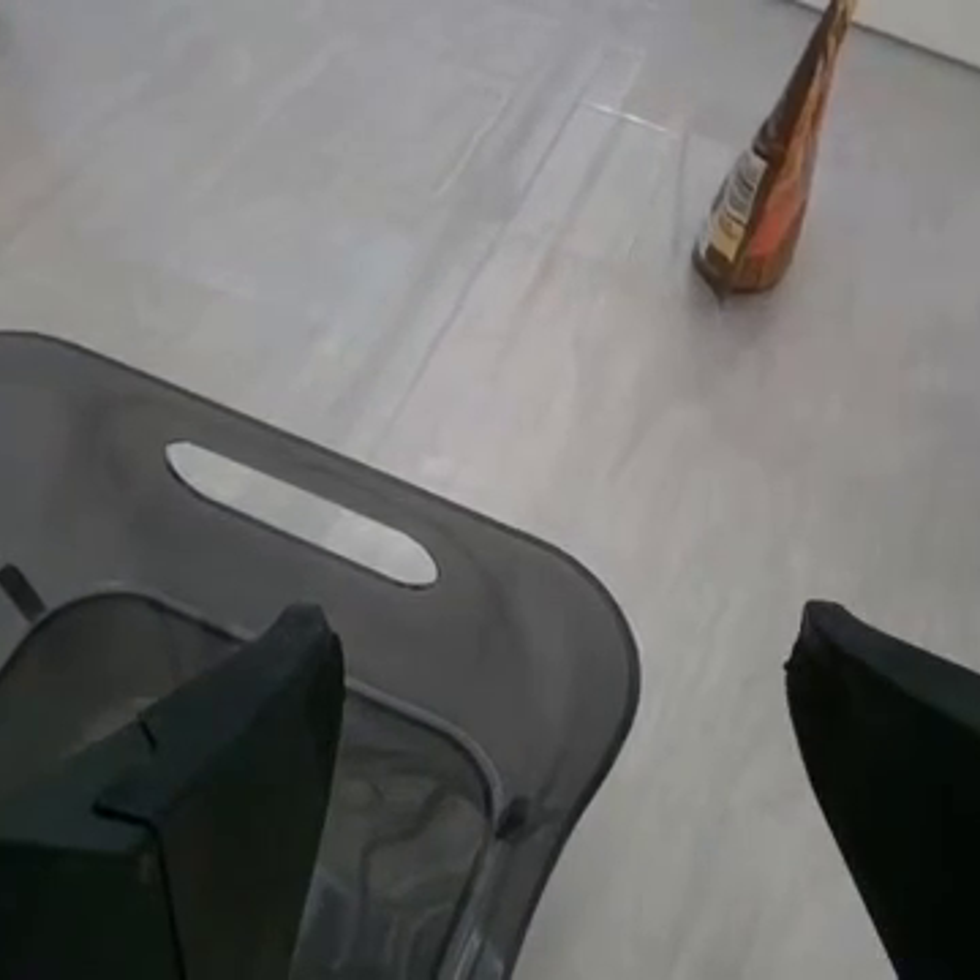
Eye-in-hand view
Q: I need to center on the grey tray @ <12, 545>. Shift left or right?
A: left
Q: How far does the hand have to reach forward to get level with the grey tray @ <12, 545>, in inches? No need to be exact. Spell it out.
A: three inches
